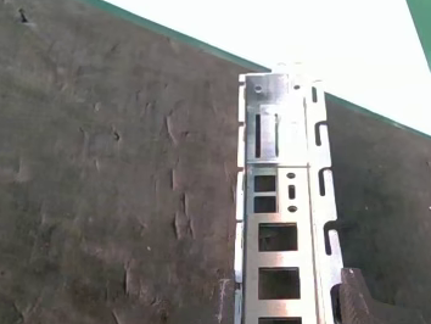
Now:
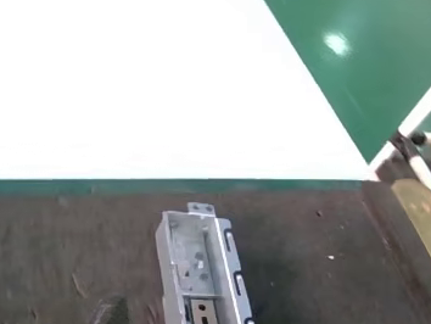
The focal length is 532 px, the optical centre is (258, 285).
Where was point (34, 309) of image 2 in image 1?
[119, 131]
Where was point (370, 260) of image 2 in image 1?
out of view
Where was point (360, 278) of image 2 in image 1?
out of view
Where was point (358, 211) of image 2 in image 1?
out of view
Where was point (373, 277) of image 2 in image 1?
out of view
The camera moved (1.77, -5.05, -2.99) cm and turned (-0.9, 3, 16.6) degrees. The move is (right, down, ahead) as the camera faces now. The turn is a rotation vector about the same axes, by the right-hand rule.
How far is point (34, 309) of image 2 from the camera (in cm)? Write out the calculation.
In image 1: (119, 131)
Lens distortion: small
Without the rotation = (119, 131) rotated by (0.9, -3, -16.6) degrees = (48, 171)
Parallax in y = 171 - 309 = -138 px
Pixels from centre = 171 - 285 = -114 px
Depth = (focal length * move down - pixels from centre * move ahead) / parallax = (532 * (-5.05) - (-114) * (-2.99)) / (-138) = (-2686.6 - 340.86) / (-138) = -3027.46 / (-138) = 21.9 cm
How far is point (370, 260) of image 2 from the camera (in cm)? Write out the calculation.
In image 1: out of view, so can't triangulate
Estimated depth: about 32.0 cm
